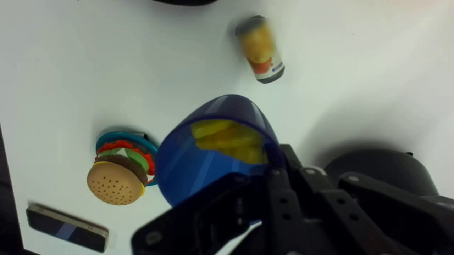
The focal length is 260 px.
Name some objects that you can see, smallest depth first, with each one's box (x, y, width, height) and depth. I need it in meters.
small toy can: [236, 15, 49, 69], 0.209 m
black round object: [325, 149, 113, 47], 0.247 m
toy hamburger: [87, 132, 70, 73], 0.296 m
smartphone: [26, 205, 82, 48], 0.459 m

